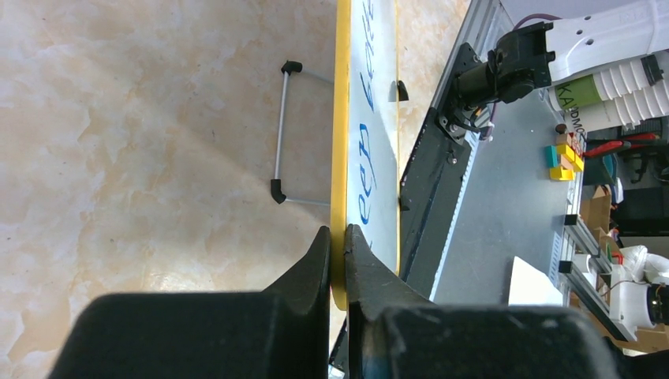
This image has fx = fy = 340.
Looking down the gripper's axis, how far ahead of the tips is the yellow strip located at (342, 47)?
67mm

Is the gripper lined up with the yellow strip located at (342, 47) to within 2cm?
no

